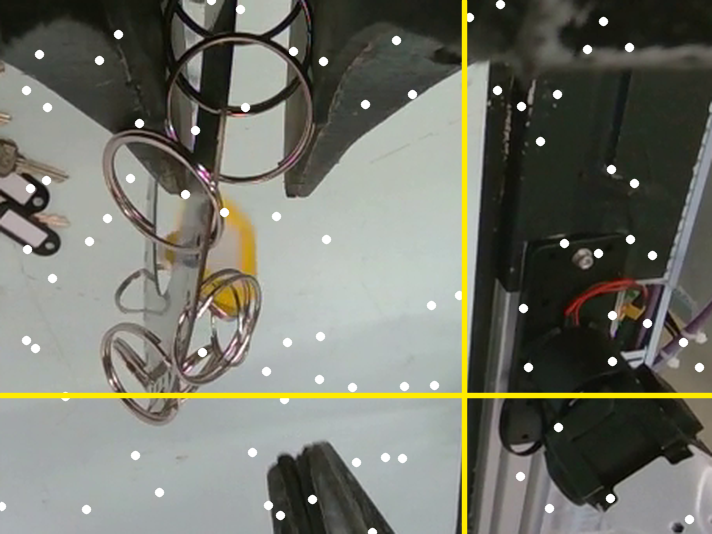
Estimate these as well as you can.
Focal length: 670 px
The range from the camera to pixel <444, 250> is 49.0 centimeters.
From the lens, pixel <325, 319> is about 49.8 centimeters away.
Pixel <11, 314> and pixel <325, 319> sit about 22.5 centimeters from each other.
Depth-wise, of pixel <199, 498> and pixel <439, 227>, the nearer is pixel <439, 227>.
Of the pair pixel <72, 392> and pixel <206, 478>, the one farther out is pixel <206, 478>.
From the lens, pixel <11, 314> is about 43.6 centimeters away.
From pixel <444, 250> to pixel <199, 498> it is 30.4 centimeters.
